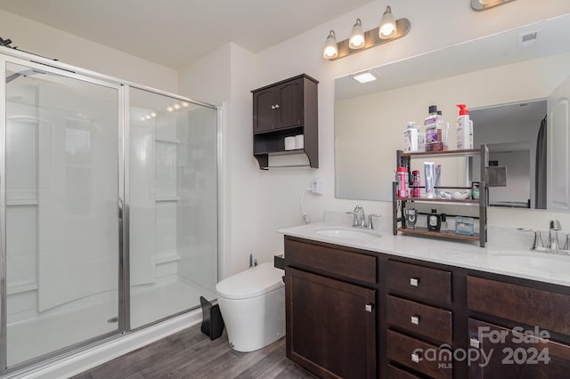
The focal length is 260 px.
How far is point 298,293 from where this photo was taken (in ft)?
5.16

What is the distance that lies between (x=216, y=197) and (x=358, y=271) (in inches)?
65.0

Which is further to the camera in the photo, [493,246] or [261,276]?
[261,276]

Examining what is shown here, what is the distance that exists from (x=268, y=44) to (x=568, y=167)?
2.28m

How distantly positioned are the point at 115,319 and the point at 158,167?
1.24m

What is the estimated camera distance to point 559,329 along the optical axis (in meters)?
0.85

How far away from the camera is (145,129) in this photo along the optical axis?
2.23m

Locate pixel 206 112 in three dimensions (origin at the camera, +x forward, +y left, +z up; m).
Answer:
(2.55, 0.77, 0.75)

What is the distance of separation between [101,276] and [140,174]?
87cm

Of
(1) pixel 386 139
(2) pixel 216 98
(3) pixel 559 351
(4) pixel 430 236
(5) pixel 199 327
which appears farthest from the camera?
(2) pixel 216 98

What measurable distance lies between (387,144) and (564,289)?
45.2 inches

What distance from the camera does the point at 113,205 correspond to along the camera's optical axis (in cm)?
204

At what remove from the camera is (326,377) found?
4.73 feet

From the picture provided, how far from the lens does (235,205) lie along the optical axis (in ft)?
8.09

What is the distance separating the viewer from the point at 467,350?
1.01 m

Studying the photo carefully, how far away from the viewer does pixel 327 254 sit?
4.70ft

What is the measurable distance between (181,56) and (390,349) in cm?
306

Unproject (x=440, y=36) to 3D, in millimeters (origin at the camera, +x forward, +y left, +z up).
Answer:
(1594, -943, 933)

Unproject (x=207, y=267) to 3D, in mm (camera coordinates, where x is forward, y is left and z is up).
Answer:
(2611, 766, -775)

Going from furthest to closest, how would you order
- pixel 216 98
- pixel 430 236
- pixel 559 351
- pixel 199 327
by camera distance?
pixel 216 98 → pixel 199 327 → pixel 430 236 → pixel 559 351

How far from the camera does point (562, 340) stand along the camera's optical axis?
0.85m

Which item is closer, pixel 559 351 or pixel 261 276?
pixel 559 351

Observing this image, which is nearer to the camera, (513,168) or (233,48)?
(513,168)
